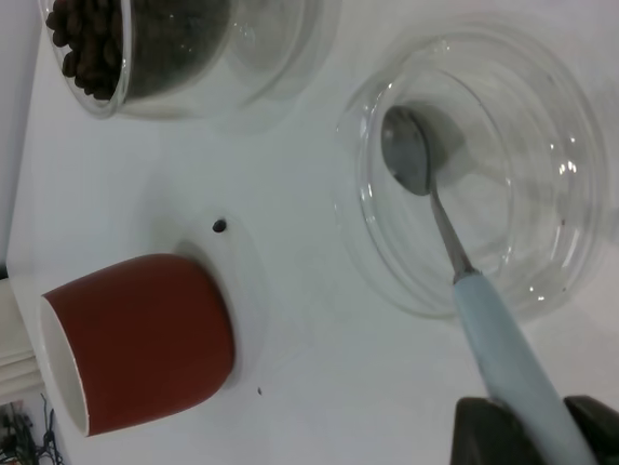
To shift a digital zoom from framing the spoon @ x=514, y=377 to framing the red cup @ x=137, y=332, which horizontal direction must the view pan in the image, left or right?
left
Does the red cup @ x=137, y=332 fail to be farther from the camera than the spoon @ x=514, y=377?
no
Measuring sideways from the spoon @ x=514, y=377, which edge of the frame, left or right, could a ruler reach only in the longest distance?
left
